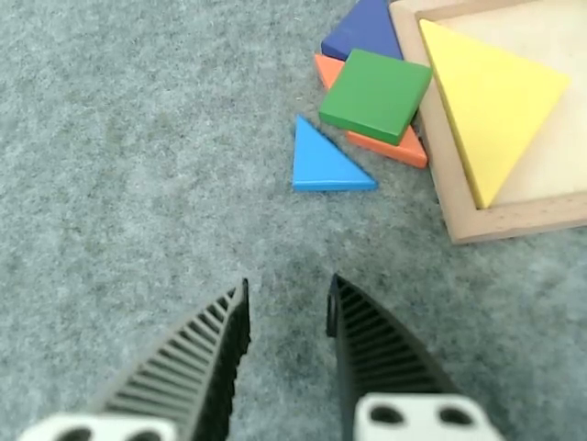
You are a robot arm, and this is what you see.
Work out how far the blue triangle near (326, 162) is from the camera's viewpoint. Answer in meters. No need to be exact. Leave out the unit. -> 0.16
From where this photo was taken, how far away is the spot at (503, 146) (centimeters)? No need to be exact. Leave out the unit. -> 15
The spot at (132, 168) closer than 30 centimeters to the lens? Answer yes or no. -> Yes
